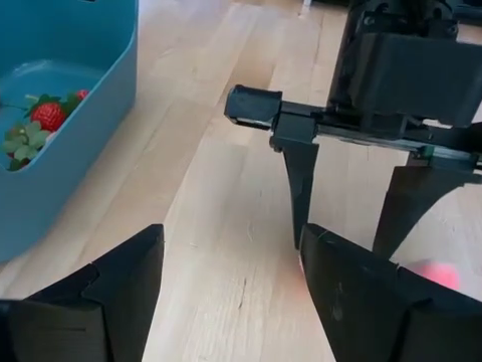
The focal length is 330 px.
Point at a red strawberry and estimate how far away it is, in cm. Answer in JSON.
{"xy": [49, 115], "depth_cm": 29.2}
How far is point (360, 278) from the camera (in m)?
0.069
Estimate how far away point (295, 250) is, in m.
0.248
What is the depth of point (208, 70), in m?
0.394
